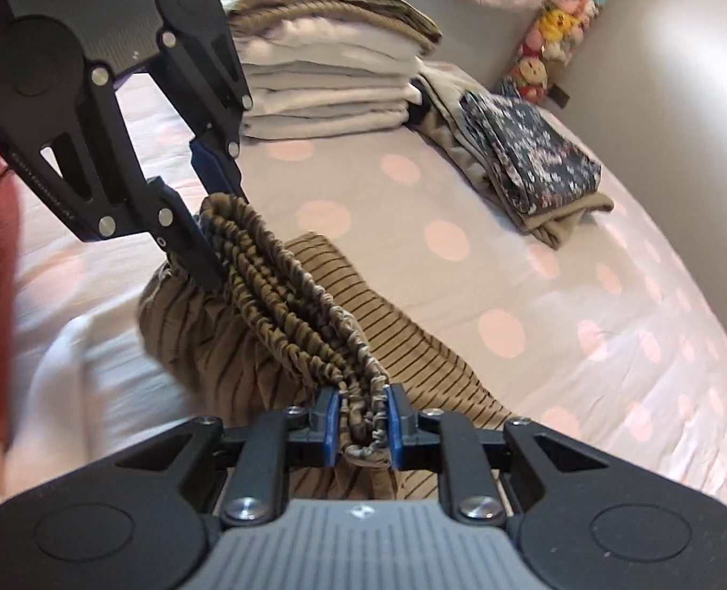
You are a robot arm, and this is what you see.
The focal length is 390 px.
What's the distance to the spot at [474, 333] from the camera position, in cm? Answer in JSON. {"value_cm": 45.7}
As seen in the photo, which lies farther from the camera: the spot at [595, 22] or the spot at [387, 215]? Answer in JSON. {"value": "spot at [595, 22]"}
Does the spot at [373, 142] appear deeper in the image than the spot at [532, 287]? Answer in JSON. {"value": true}
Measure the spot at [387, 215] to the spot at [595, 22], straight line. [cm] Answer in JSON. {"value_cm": 189.8}
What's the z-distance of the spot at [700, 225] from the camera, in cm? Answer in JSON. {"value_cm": 125.6}
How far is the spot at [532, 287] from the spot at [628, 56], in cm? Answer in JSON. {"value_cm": 170.7}
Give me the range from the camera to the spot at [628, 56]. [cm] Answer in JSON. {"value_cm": 133.2}
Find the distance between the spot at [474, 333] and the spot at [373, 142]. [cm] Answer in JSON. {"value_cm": 35.6}
